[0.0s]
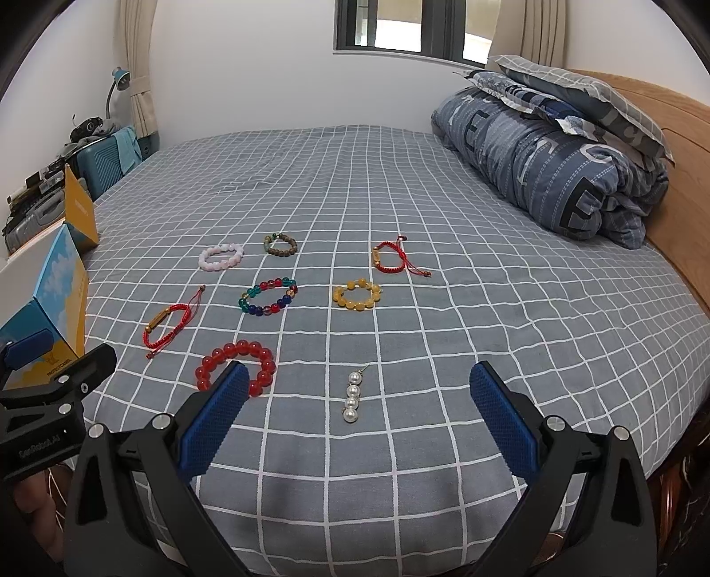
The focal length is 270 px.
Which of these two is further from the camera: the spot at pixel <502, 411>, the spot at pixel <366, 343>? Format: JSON {"result": "spot at pixel <366, 343>"}
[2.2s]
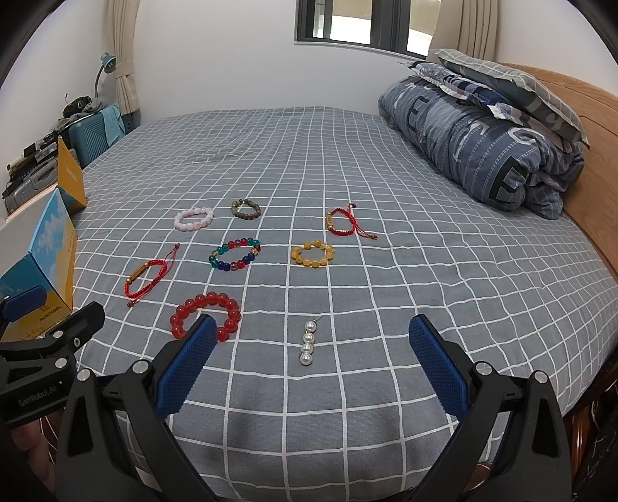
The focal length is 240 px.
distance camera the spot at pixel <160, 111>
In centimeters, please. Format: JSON {"result_cm": 100.3}
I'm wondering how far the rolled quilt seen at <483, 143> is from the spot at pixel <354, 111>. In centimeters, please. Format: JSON {"result_cm": 81.4}
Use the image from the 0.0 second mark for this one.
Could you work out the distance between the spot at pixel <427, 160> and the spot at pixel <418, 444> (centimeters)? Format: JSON {"result_cm": 91.9}
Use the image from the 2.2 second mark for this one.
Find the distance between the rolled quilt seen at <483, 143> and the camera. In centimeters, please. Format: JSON {"result_cm": 44.0}
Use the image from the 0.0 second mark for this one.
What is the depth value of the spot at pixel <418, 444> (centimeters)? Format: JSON {"result_cm": 18.5}
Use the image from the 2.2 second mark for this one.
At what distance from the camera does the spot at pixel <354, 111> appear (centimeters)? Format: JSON {"result_cm": 107.8}
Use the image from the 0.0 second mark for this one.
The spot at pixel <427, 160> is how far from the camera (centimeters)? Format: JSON {"result_cm": 87.6}
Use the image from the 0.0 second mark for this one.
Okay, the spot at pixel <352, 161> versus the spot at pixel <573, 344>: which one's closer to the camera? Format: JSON {"result": "spot at pixel <573, 344>"}
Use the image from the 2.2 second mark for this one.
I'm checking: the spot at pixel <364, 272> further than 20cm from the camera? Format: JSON {"result": true}
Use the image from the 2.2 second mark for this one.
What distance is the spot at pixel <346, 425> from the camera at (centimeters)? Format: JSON {"result_cm": 15.5}
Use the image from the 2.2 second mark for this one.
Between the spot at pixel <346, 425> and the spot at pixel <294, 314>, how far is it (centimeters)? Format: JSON {"result_cm": 12.7}
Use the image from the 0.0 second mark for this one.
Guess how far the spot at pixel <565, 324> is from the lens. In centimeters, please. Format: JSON {"result_cm": 28.3}
